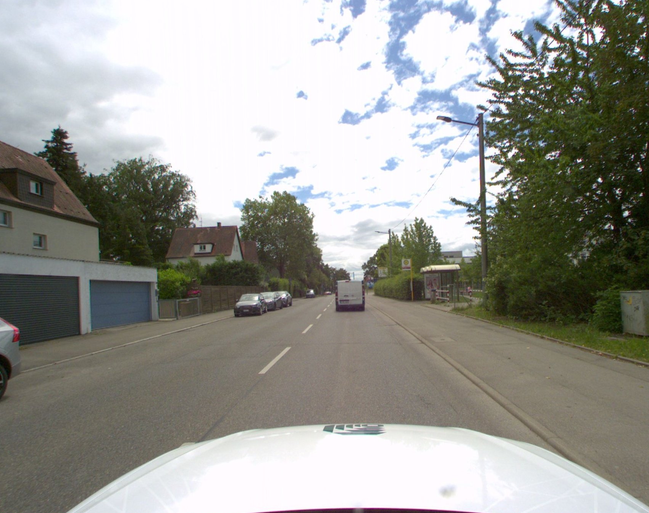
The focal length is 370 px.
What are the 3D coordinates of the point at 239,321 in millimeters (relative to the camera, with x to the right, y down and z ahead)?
(-4578, 3525, 20358)

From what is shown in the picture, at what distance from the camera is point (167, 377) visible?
6.95 meters

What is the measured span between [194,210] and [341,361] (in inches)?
2967

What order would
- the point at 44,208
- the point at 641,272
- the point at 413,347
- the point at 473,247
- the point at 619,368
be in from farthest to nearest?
the point at 473,247, the point at 44,208, the point at 641,272, the point at 413,347, the point at 619,368

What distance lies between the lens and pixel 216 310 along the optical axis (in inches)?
1106

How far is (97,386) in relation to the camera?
6.65m

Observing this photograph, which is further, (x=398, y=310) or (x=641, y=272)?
(x=398, y=310)

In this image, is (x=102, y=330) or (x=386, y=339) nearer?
(x=386, y=339)

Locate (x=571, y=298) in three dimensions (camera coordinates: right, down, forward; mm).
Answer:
(7586, 1288, 10785)

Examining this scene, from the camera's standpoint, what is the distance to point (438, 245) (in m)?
35.3

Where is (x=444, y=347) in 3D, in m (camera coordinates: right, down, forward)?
(2.82, 2.10, 8.32)

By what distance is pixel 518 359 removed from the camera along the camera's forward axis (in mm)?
6704

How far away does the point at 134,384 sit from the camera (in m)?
6.55

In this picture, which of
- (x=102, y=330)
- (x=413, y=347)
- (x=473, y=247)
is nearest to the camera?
(x=413, y=347)

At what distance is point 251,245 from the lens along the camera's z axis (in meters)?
77.5

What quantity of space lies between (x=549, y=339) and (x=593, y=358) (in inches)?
86.7

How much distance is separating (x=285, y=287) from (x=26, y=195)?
1462 inches

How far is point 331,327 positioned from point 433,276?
59.8 ft

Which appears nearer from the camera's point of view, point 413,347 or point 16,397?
point 16,397

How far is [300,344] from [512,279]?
801 cm

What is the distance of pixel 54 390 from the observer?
6526 millimetres

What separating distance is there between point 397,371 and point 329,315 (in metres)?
13.7

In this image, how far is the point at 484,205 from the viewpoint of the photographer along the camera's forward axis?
16681 mm
